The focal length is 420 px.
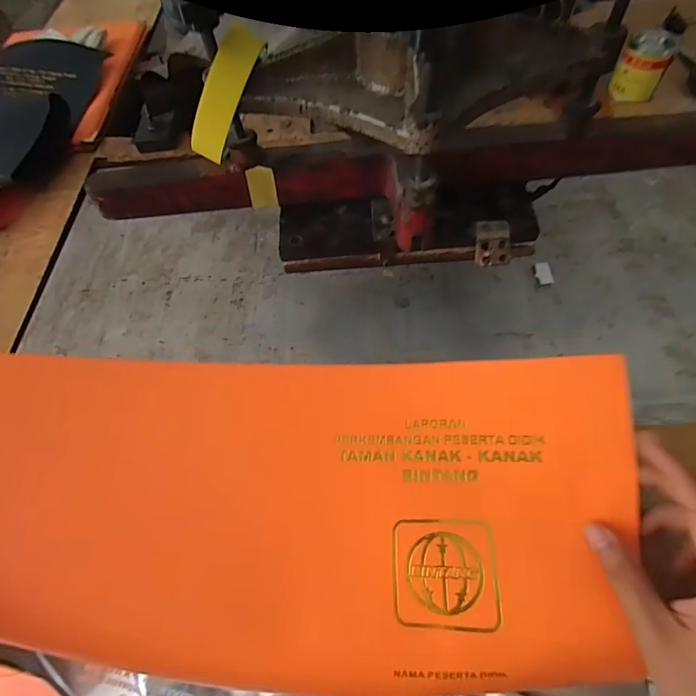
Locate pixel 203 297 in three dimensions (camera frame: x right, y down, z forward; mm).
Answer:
(-146, -52, 427)

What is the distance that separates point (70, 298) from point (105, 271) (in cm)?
4.5

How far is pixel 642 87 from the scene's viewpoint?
51.9 cm

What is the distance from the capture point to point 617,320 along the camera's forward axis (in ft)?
1.233

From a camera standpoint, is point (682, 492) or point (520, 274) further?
point (520, 274)

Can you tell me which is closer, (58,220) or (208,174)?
(208,174)

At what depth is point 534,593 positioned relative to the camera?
279mm

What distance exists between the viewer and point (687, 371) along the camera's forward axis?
347 mm

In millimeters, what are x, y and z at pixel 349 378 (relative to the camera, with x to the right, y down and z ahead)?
(1, 26, 352)

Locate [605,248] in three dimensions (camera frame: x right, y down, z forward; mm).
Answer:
(259, -101, 423)

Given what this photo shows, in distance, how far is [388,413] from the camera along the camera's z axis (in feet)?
1.073

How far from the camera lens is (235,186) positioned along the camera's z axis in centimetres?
32.5

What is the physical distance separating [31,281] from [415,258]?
419 millimetres

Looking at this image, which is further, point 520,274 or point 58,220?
point 58,220

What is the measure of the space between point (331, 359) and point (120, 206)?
213 millimetres

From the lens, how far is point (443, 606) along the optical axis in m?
0.281

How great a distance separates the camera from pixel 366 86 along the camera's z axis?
26.1 cm

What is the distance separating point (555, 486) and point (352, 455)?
14.2 centimetres

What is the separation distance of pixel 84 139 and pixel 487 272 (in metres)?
0.560

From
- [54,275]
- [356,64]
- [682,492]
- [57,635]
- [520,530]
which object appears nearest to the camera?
[682,492]

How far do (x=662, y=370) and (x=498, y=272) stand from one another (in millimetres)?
159

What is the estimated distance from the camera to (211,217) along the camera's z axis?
494 mm

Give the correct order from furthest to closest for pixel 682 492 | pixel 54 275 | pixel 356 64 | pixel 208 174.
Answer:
pixel 54 275 → pixel 208 174 → pixel 356 64 → pixel 682 492
